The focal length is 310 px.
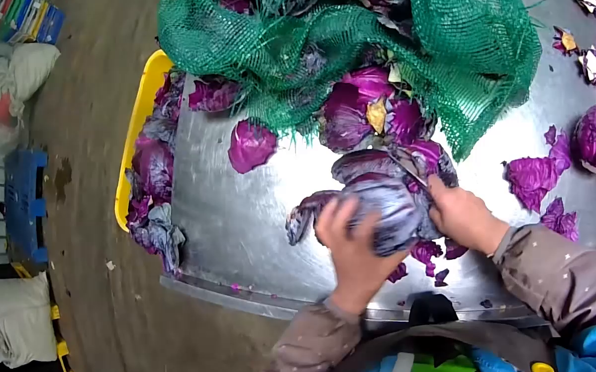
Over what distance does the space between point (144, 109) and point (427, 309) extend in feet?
3.12

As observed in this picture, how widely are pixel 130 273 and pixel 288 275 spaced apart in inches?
62.25

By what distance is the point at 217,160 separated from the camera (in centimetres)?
52.4

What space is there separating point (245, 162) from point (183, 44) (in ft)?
0.68

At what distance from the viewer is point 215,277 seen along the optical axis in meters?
0.53

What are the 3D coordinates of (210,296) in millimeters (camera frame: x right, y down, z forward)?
(-156, 192, 490)

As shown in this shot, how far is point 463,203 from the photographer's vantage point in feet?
1.12

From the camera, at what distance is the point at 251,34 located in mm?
360

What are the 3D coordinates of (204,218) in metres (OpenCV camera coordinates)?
(-0.171, 0.061, 0.538)

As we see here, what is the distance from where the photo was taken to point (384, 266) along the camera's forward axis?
1.184 feet

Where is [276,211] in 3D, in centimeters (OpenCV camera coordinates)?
(-3.5, 4.1, 49.5)

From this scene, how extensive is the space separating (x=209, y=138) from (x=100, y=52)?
1870mm

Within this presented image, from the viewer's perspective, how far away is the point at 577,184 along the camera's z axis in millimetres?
333

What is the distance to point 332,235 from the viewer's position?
0.35 m

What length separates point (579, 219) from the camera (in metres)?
0.34

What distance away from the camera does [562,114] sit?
0.34m

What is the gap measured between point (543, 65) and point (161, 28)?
0.62 metres
